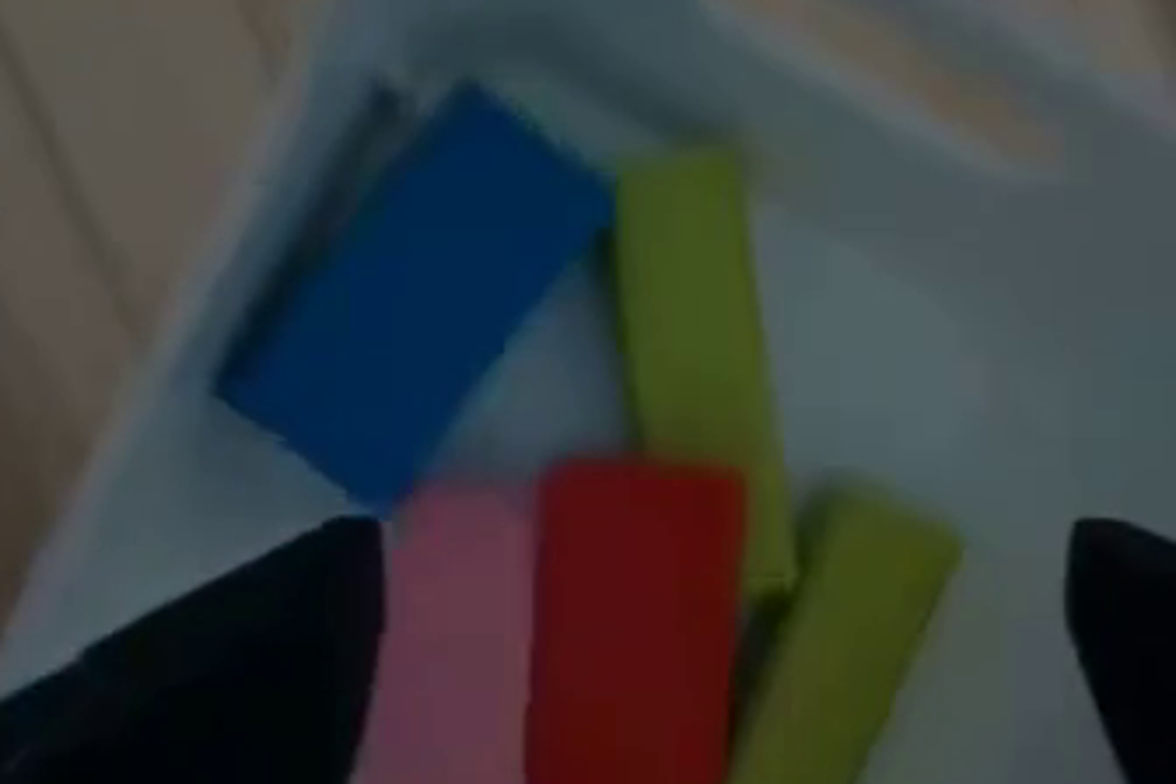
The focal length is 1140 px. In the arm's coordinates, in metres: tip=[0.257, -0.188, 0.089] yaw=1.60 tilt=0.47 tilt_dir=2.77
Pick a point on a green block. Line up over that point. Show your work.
Green block: at (698, 369)
Spot straight below the gripper: (610, 524)
Offset right in the image ≈ 0.018 m
Offset up in the image ≈ 0.024 m
Image right, in the arm's axes = (cos(yaw), sin(yaw)) = (cos(1.60), sin(1.60)) = (-0.029, 1.000)
Image up, in the arm's axes = (-sin(yaw), cos(yaw)) = (-1.000, -0.029)
Move = offset right × image right + offset up × image up = 0.018 × (-0.029, 1.000) + 0.024 × (-1.000, -0.029) = (-0.025, 0.017) m
New position = tip + move = (0.257, -0.188) + (-0.025, 0.017) = (0.232, -0.171) m
Distance to move = √((-0.025)² + 0.017²) = 0.030 m
Lined up before the move (within 0.02 m)? 0.030 ≥ 0.02, so no
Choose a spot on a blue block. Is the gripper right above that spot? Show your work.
Blue block: at (488, 211)
Spot straight below the gripper: (610, 524)
Offset right in the image ≈ -0.020 m
Offset up in the image ≈ 0.047 m
Image right, in the arm's axes = (cos(yaw), sin(yaw)) = (cos(1.60), sin(1.60)) = (-0.029, 1.000)
Image up, in the arm's axes = (-sin(yaw), cos(yaw)) = (-1.000, -0.029)
Move = offset right × image right + offset up × image up = -0.020 × (-0.029, 1.000) + 0.047 × (-1.000, -0.029) = (-0.046, -0.021) m
New position = tip + move = (0.257, -0.188) + (-0.046, -0.021) = (0.211, -0.209) m
Distance to move = √((-0.046)² + (-0.021)²) = 0.051 m
Lined up (within 0.02 m)? 0.051 ≥ 0.02, so no
